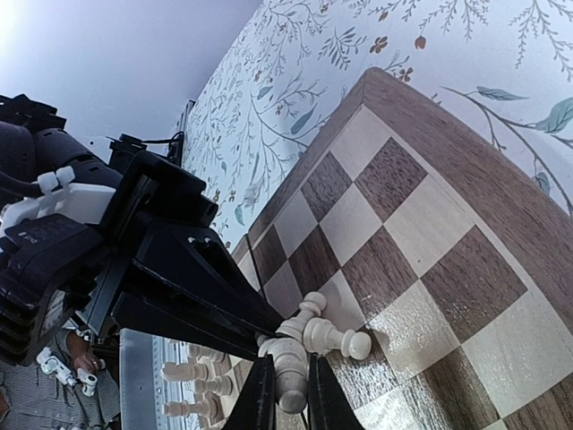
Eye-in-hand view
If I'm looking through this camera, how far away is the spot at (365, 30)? 21.2 cm
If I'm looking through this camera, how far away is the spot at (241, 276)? 15.2 cm
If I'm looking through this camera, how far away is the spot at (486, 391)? 7.3 cm
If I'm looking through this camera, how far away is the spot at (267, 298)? 18.2 cm
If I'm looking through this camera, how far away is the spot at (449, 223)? 10.4 cm
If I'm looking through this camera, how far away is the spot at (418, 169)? 12.1 cm
